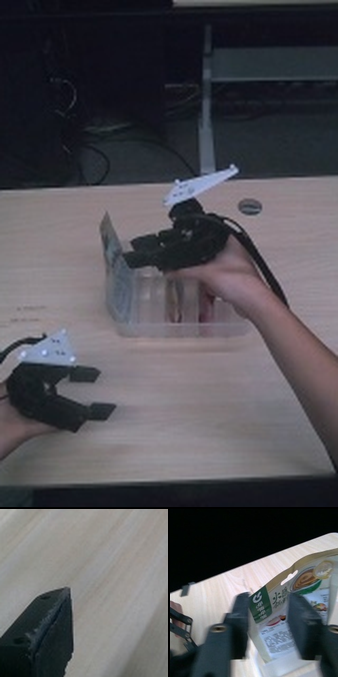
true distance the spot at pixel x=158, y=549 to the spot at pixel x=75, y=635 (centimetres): 7.2
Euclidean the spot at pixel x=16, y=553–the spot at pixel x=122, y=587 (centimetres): 6.0
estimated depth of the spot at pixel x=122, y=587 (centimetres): 16.6
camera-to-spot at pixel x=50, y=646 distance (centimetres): 8.2
